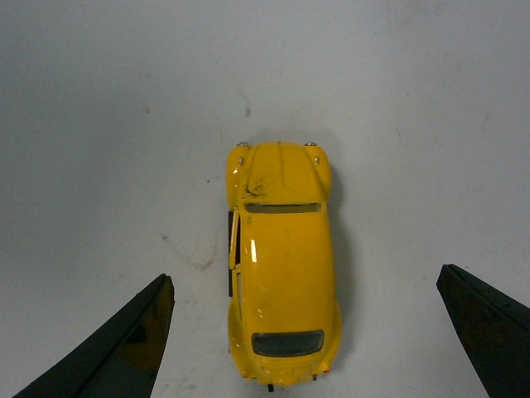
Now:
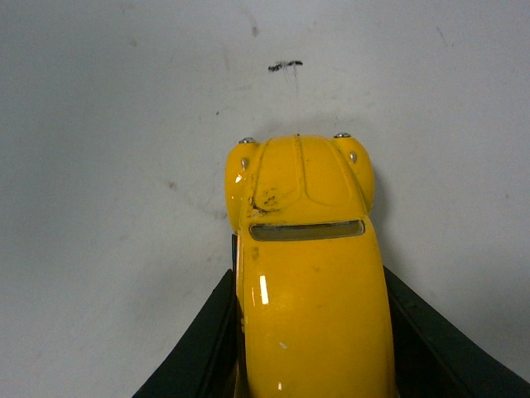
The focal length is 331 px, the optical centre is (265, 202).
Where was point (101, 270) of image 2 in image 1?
[97, 301]
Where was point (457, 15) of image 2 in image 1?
[411, 123]
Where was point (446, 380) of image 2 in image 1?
on the gripper
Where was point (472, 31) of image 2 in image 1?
[420, 139]
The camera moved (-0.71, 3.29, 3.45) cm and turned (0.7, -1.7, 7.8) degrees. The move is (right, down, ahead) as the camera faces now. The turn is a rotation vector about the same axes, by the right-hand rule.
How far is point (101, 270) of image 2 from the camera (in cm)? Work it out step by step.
In image 1: (97, 301)
Lens distortion: small
With the camera's turn undone = (97, 301) rotated by (-0.7, 1.7, -7.8) degrees = (123, 325)
Disparity in y = 325 - 270 = 55 px
Pixels from centre = 325 - 202 = 123 px
Depth = (focal length · move down - pixels from centre · move ahead) / disparity = (331 · 3.29 - 123 · 3.45) / 55 = (1088.99 - 424.35) / 55 = 664.64 / 55 = 12.1 cm
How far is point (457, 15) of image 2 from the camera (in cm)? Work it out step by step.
In image 1: (411, 123)
Lens distortion: small
With the camera's turn undone = (411, 123) rotated by (-0.7, 1.7, -7.8) degrees = (410, 106)
Disparity in y = 106 - 15 = 91 px
Pixels from centre = 106 - 202 = -96 px
Depth = (focal length · move down - pixels from centre · move ahead) / disparity = (331 · 3.29 - (-96) · 3.45) / 91 = (1088.99 - (-331.2)) / 91 = 1420.19 / 91 = 15.6 cm
